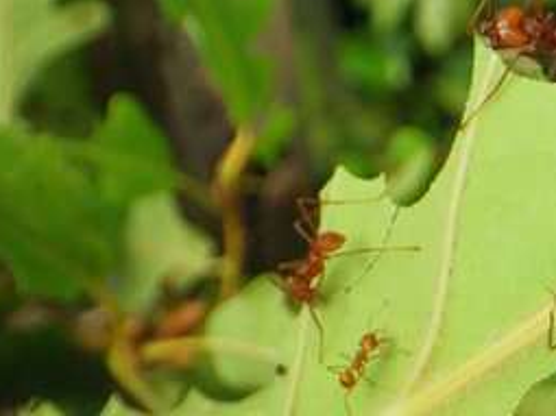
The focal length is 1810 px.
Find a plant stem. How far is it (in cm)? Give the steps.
Location: (232, 208)
Endpoints: (227, 297), (240, 127)
Size in pixels = sqrt((240 - 227)^2 + (297 - 127)^2) = 170 px
Physical size: about 1.5 cm
Distance = focal length * physical size / size in pixels = 1810 * 1.5 / 170 = 16.0 cm
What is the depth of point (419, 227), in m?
0.107
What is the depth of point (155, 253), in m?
0.156
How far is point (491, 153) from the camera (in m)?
0.105
